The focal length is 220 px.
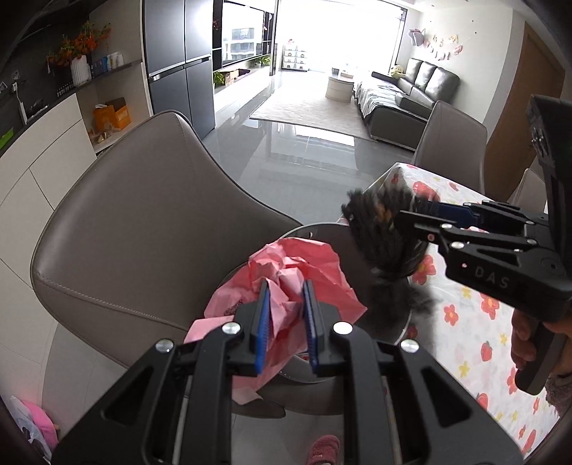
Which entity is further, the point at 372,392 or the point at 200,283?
the point at 200,283

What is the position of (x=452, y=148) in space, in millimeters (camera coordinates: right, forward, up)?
(866, 856, 443)

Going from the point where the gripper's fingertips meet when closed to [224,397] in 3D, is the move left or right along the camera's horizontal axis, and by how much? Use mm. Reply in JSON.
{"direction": "left", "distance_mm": 18}

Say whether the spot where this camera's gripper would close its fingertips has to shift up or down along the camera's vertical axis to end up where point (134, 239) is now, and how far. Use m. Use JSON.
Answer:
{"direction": "up", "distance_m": 0.026}

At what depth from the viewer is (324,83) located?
358.2cm

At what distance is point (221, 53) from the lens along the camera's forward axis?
1891mm

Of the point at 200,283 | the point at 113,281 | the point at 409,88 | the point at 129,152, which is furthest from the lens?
the point at 409,88

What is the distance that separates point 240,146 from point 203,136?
0.420m

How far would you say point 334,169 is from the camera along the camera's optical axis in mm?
1754

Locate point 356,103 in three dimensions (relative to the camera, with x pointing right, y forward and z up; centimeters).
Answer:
(109.1, 293.2, 204.6)

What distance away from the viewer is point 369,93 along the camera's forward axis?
2.217 m

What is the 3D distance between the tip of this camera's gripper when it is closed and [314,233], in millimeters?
240

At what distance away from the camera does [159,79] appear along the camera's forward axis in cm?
98.8

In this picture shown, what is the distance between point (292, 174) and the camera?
1659 mm

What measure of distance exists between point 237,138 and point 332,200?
1145 mm

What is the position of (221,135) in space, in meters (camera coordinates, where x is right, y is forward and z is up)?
(-0.665, 1.980, 0.974)

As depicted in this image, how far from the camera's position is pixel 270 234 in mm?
560

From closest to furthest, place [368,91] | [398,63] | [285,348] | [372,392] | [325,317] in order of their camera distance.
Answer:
[372,392] < [325,317] < [285,348] < [368,91] < [398,63]

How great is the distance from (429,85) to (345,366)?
3.453 metres

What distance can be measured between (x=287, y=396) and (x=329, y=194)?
4.455 ft

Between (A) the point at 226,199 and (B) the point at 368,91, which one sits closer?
(A) the point at 226,199

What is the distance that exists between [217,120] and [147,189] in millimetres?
2371

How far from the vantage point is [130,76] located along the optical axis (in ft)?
2.711

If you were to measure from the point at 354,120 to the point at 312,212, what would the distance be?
5.851 ft

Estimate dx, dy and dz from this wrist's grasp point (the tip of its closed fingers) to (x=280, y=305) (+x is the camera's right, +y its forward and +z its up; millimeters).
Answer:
(-4, -21, -3)

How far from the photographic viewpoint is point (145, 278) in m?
0.273

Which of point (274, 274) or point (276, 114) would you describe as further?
point (276, 114)
